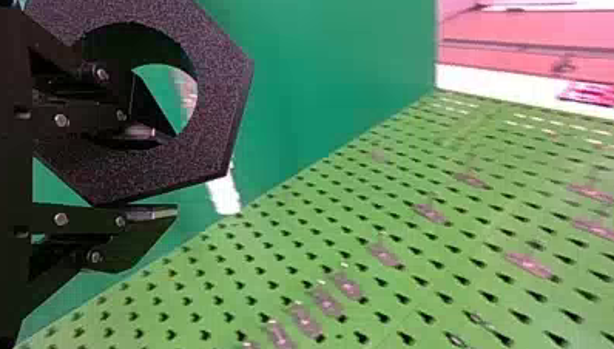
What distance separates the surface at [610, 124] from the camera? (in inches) 33.0 in
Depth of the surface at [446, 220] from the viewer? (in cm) 70.1 cm
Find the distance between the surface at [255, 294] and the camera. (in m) 0.656 m
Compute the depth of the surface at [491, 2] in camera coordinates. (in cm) 235.5 cm
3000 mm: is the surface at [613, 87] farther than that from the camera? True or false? false
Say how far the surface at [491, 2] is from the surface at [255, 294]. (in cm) 267.0 cm
